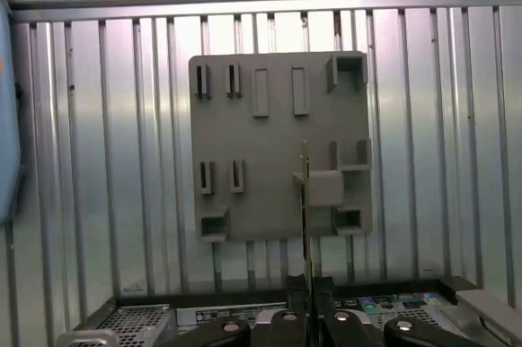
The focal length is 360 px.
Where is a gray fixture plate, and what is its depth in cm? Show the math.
Location: (258, 104)
Endpoints: (278, 54), (284, 237)
Size in the image = sqrt((284 - 278)**2 + (237 - 54)**2) = 183 px
Physical size ~ 21.5 cm
Depth = focal length * physical size / size in the image = 360 * 21.5 / 183 = 42.3 cm
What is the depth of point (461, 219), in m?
0.431
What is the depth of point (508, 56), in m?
0.435
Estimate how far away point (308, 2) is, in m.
0.425
